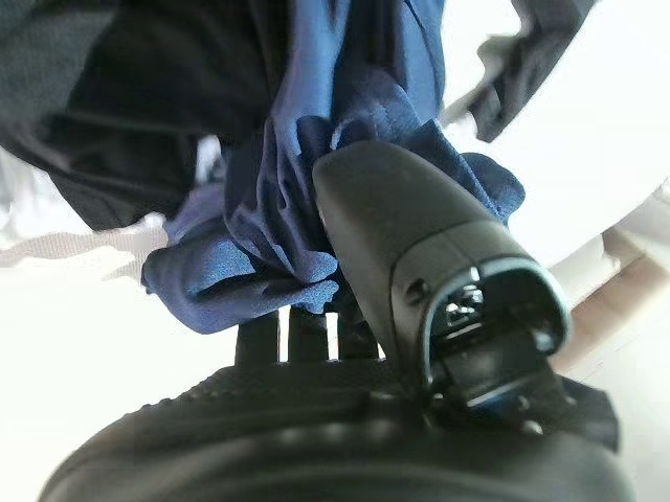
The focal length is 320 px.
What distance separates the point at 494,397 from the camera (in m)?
0.05

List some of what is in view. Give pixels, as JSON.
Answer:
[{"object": "blue cloth", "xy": [314, 209]}]
